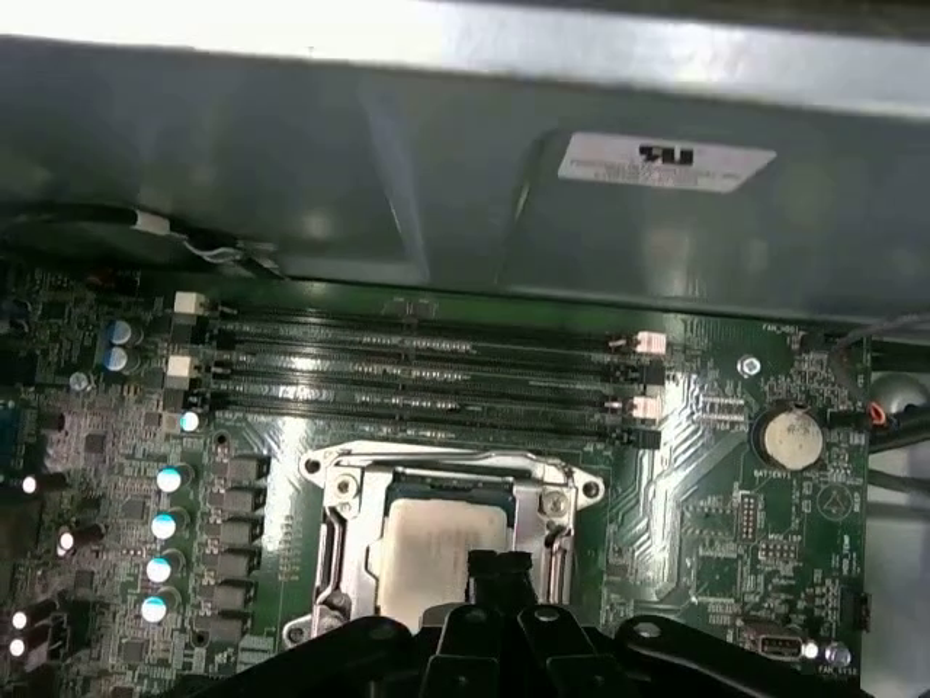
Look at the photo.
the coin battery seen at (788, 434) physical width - 2.3 cm
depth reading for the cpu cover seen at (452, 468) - 19.2 cm
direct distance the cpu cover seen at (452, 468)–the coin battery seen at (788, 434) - 11.3 cm
